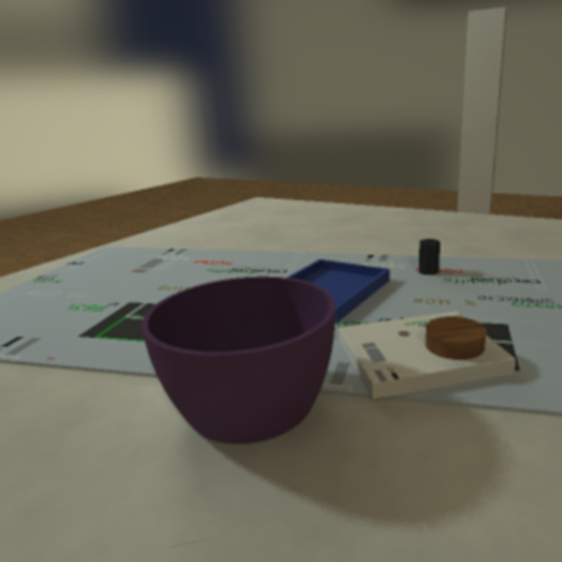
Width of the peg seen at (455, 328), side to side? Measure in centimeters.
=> 3.8
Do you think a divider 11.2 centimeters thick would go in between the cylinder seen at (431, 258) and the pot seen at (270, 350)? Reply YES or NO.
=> YES
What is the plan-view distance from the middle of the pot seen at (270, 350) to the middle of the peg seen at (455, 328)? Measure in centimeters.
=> 13.6
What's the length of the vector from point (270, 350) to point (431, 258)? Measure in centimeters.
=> 28.6
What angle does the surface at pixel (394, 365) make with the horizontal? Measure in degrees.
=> 0
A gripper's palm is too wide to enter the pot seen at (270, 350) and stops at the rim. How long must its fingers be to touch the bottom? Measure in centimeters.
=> 5.3
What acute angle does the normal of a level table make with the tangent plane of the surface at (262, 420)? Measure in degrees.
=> 20
